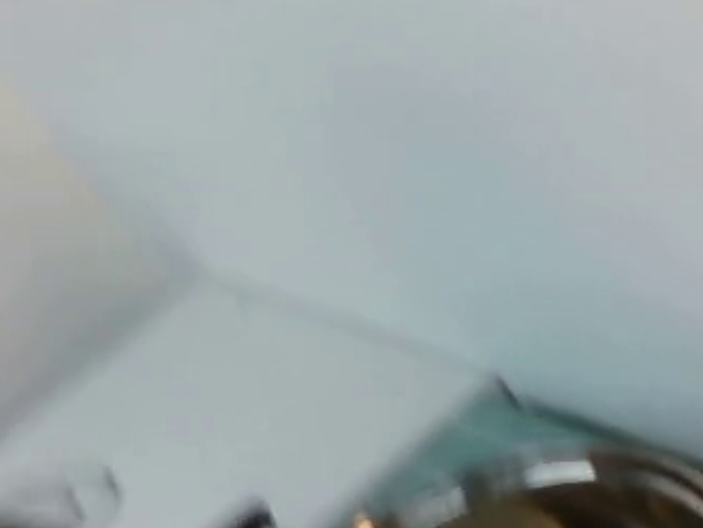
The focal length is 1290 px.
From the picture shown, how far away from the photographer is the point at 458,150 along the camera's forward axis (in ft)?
2.042

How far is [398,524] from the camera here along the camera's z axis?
57.0 cm

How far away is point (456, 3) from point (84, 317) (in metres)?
0.856

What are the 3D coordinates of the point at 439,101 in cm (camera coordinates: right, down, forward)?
(4.0, -7.4, 60.2)

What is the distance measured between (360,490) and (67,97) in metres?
0.450

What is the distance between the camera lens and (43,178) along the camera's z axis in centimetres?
125.5

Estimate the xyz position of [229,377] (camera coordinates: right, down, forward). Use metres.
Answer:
(-0.102, 0.095, 1.083)

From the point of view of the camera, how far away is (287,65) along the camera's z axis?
2.278ft

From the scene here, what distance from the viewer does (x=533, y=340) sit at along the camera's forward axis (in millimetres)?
723

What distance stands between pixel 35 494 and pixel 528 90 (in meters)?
0.713

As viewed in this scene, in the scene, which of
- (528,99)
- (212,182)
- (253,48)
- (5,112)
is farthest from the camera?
(5,112)

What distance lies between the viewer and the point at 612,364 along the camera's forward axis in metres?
0.669

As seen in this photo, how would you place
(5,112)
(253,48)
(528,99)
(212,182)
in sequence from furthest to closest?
(5,112) → (212,182) → (253,48) → (528,99)

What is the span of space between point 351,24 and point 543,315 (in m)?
0.188

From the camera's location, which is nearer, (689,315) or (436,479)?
(689,315)

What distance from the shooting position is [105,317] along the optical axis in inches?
51.96

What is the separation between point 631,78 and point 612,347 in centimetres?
20.5

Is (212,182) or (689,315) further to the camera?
(212,182)

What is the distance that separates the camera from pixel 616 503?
54.9 cm

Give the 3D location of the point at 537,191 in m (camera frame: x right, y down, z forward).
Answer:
(0.084, -0.033, 0.596)

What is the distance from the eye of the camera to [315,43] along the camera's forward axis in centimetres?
65.0

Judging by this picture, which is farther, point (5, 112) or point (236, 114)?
point (5, 112)

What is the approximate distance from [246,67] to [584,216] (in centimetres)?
24.0
